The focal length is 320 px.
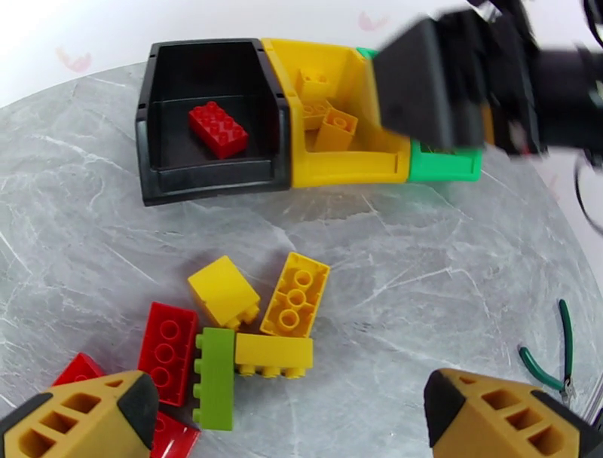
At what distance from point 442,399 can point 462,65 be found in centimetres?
12.5

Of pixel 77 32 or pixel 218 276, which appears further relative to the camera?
pixel 77 32

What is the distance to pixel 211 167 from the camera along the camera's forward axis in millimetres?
233

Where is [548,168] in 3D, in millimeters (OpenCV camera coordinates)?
(527, -141, 472)

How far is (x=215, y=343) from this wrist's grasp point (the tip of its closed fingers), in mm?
104

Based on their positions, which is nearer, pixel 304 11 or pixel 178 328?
pixel 178 328

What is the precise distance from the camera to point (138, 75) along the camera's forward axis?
350mm

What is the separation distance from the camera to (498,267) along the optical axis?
30.3 cm

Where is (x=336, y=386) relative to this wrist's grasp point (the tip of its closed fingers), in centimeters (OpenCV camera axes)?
(2.9, 6.0, 12.0)

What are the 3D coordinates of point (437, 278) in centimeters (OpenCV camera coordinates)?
(13.7, 3.9, 27.7)

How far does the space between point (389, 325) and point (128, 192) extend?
0.833 feet

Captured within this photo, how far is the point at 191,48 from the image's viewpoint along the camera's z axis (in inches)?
10.87

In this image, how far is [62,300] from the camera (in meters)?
0.193

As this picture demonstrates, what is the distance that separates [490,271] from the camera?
0.297 meters

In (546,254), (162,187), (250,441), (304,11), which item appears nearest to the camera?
(250,441)

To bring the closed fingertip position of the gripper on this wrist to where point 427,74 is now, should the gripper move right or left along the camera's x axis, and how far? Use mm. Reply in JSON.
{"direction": "right", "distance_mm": 53}

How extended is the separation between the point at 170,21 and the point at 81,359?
0.421 metres

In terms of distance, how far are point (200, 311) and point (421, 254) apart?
205mm

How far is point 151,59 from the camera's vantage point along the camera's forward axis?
24.5 cm

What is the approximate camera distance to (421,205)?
1.056ft

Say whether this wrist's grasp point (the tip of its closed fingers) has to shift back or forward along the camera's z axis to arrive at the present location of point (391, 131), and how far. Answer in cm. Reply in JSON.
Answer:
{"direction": "forward", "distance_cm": 4.2}

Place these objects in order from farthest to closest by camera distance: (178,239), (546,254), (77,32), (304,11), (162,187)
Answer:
1. (304,11)
2. (546,254)
3. (77,32)
4. (178,239)
5. (162,187)

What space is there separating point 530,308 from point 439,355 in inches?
6.44

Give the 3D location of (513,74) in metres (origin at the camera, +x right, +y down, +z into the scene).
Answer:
(0.089, -0.065, 0.089)

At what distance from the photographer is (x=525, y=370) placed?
0.241 meters

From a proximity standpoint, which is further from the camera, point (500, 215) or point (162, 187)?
point (500, 215)

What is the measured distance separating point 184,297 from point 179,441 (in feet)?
0.347
